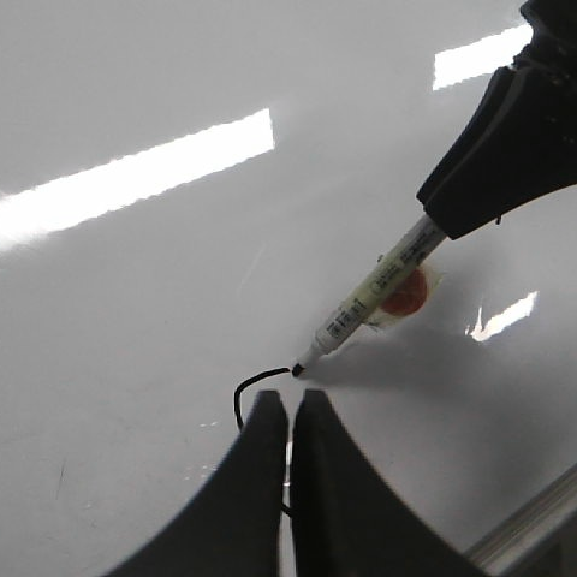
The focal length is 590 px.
Which direction, right or left, would the red blob travel in this view if relocated farther from the gripper on the same side? Answer: Right.
Which side of the red blob is its near side to the gripper, right or left, as the camera sees it? Answer: Left.
